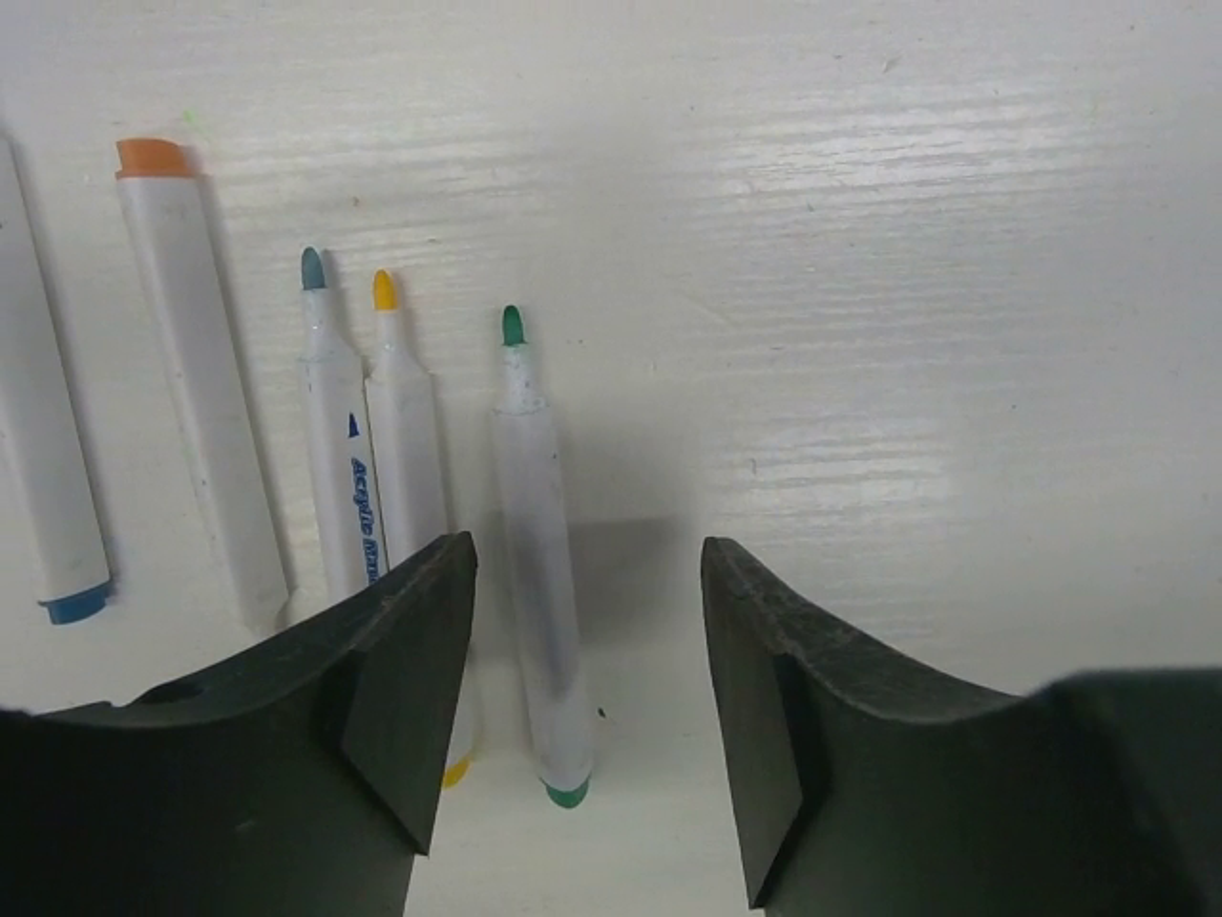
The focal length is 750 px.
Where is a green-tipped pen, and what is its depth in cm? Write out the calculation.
Location: (537, 537)
Opposite edges: (509, 560), (570, 553)
Size in the image = sqrt((570 - 509)**2 + (560 - 553)**2) = 61 px
Real size ~ 1.3 cm
Depth = focal length * real size / size in the image = 750 * 1.3 / 61 = 16.0 cm
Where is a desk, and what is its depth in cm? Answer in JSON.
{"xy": [917, 230], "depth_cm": 14.8}
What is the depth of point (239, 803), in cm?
6.0
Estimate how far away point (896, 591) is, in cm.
17.0
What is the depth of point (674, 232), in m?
0.146
